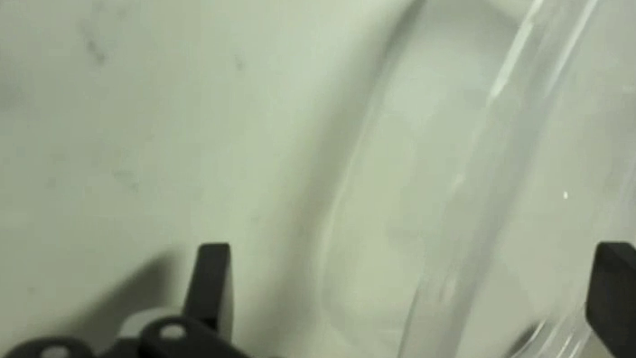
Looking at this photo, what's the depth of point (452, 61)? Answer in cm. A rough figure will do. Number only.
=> 23
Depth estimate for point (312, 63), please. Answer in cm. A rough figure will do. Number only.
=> 18
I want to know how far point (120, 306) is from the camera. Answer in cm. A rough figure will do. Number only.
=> 15
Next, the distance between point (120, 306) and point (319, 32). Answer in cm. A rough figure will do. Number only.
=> 9
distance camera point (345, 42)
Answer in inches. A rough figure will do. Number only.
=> 7
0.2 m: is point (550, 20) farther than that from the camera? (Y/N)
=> N
